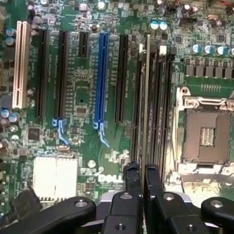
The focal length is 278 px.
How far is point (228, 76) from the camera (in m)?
0.290
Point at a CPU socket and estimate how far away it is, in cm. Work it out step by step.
Position in the image: (210, 131)
Endpoints: (208, 173), (210, 98)
Apparent size = sqrt((210 - 208)^2 + (173 - 98)^2) = 75 px
Real size: about 8.1 cm
Distance from the camera = focal length * real size / apparent size = 278 * 8.1 / 75 = 30.0 cm
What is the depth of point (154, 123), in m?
0.290
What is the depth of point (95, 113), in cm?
28.2
